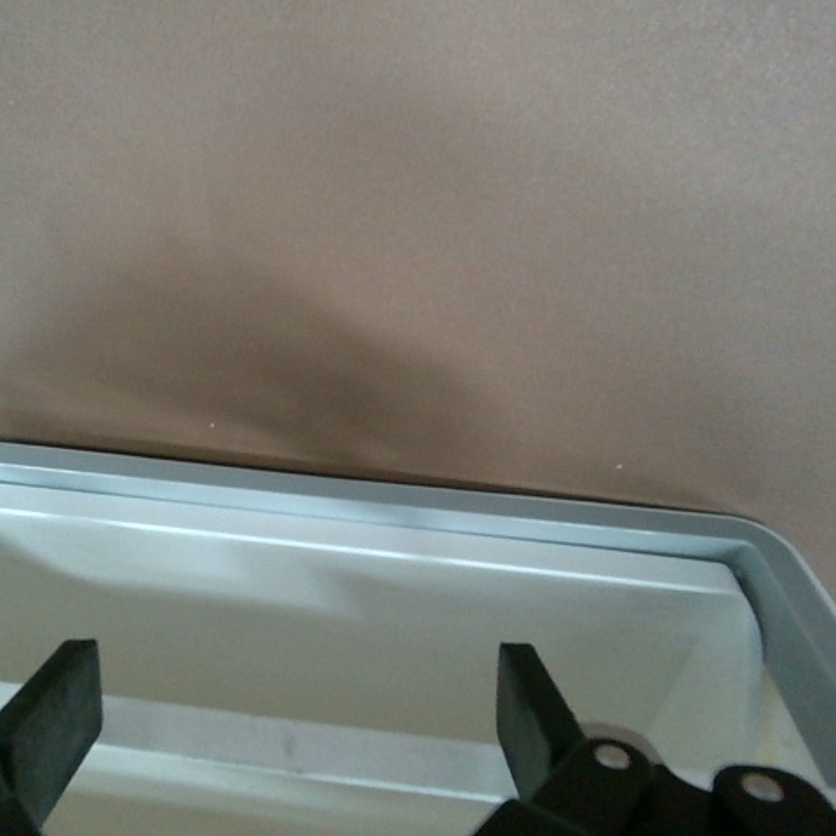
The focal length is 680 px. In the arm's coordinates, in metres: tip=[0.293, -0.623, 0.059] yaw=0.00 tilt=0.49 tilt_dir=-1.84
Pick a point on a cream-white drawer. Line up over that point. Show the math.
Cream-white drawer: at (302, 498)
Where the gripper would land: (299, 680)
Offset right in the image ≈ -0.009 m
Offset up in the image ≈ 0.014 m
Image right, in the arm's axes = (cos(yaw), sin(yaw)) = (cos(0.00), sin(0.00)) = (1.000, 0.000)
Image up, in the arm's axes = (-sin(yaw), cos(yaw)) = (0.000, 1.000)
Move = offset right * image right + offset up * image up = -0.009 * (1.000, 0.000) + 0.014 * (0.000, 1.000) = (-0.009, 0.014) m
New position = tip + move = (0.293, -0.623) + (-0.009, 0.014) = (0.284, -0.609) m
Distance to move = sqrt((-0.009)^2 + 0.014^2) = 0.017 m
Lined up before the move (within 0.02 m)? 0.017 < 0.02, so yes
